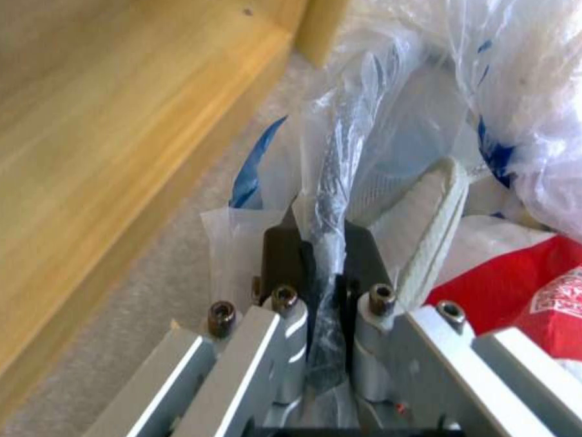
- pixel (x=182, y=153) or pixel (x=501, y=394) in front: Pixel (x=501, y=394)
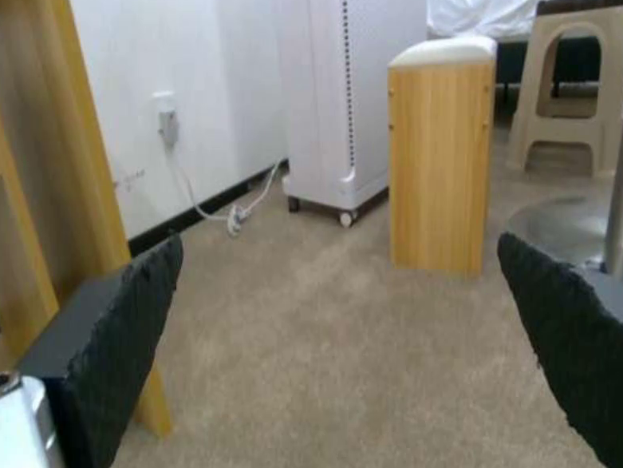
- pixel (x=187, y=315) or pixel (x=61, y=231) in front: Pixel (x=61, y=231)
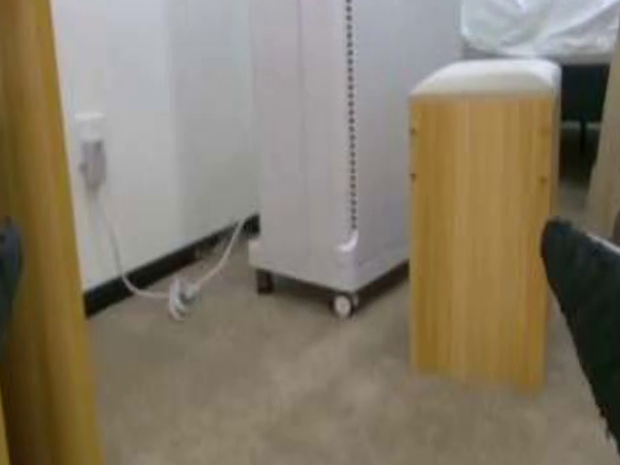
- pixel (x=164, y=310) or pixel (x=549, y=108) in front: Pixel (x=549, y=108)
